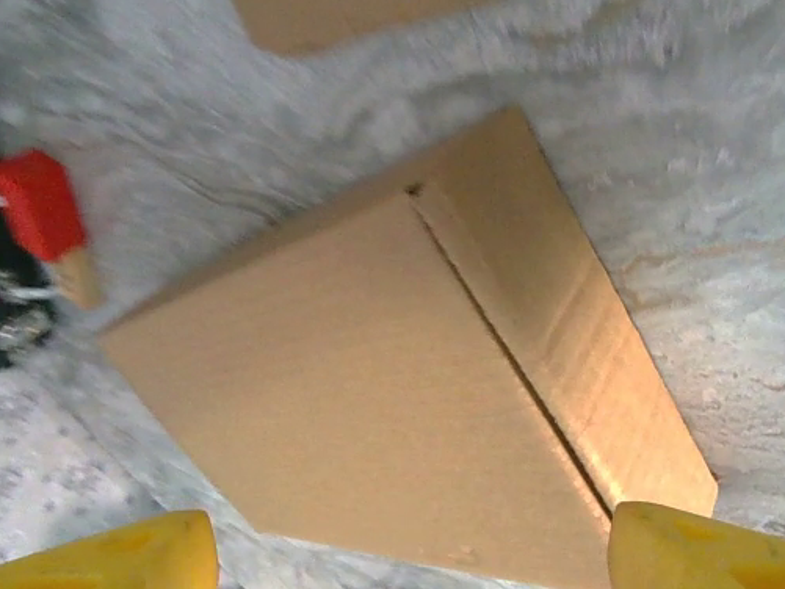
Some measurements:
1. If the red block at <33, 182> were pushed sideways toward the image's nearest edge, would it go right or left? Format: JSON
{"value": "left"}
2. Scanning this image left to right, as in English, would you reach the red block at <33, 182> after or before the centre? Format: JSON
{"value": "before"}
